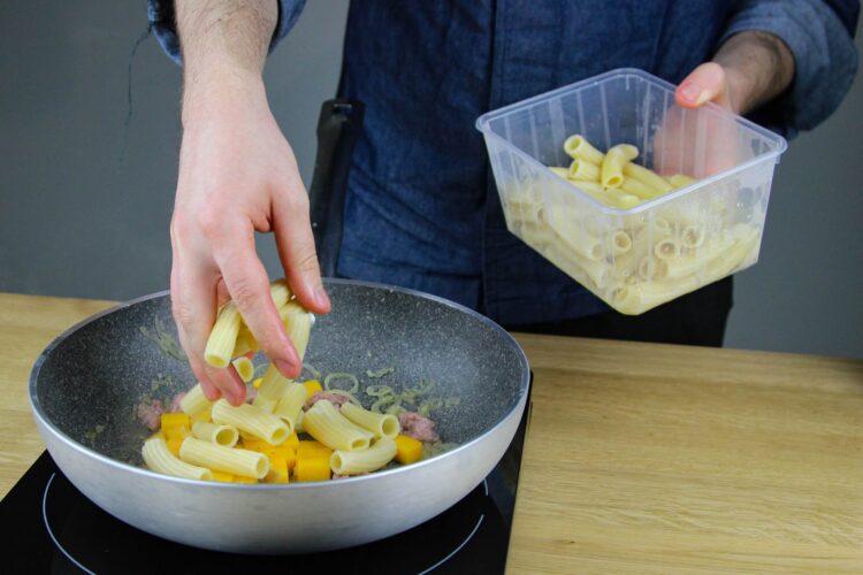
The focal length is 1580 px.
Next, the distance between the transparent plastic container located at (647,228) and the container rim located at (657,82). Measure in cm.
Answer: ~17.6 centimeters.
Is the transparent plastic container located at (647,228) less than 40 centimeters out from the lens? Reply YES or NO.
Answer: NO.
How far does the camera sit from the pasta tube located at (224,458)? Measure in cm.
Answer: ~80.6 centimeters.
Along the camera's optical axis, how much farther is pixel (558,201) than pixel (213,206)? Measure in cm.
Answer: ~14.0 centimeters.
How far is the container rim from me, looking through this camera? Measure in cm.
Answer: ~100.6 centimeters.
